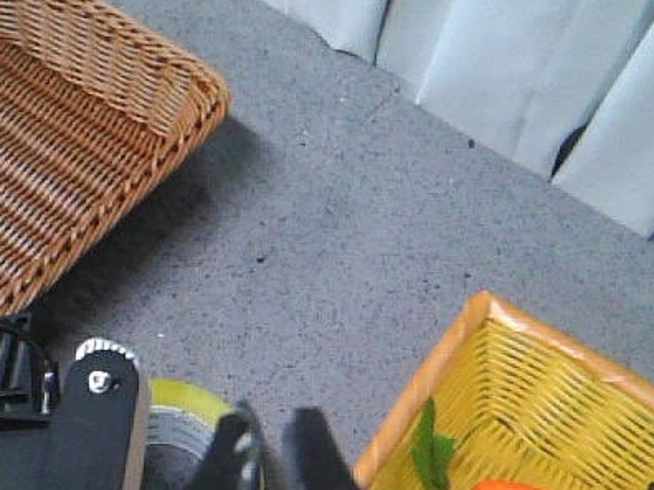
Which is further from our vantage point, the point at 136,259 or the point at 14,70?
the point at 14,70

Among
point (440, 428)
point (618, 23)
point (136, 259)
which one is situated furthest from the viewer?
point (136, 259)

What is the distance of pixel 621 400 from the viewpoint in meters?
0.433

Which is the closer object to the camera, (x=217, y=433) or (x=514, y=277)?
(x=217, y=433)

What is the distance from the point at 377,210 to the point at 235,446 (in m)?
0.468

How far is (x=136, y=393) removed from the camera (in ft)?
0.825

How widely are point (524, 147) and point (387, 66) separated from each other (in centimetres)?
12.9

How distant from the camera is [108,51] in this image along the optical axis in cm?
54.4

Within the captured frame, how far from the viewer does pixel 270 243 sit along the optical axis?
0.533 m

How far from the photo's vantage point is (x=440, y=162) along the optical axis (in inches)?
23.36

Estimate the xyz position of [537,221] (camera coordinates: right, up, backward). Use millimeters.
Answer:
(145, 16, -574)

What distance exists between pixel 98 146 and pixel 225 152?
0.290ft

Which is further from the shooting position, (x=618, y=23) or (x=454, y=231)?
(x=454, y=231)

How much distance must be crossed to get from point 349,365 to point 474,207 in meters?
0.157

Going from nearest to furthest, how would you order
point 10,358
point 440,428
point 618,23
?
point 10,358 < point 440,428 < point 618,23

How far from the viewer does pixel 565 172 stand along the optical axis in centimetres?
57.8

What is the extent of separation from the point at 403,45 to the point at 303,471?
0.557 meters

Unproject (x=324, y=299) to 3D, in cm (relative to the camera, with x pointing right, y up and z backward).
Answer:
(-0.2, -3.5, -51.5)

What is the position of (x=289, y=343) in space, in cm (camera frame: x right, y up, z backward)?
(-2.3, -6.1, -49.3)

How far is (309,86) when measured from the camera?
0.618m

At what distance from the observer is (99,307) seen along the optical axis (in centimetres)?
48.5

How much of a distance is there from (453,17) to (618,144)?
0.433ft

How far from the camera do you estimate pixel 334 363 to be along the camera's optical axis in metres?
0.490
